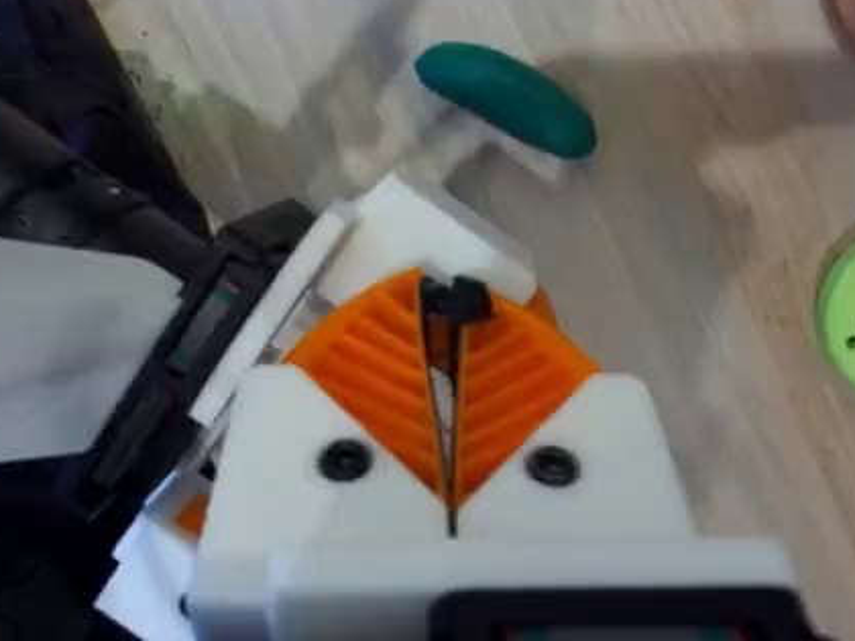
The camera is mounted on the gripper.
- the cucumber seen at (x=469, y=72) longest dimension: 8.8 cm
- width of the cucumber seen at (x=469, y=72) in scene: 3.0 cm
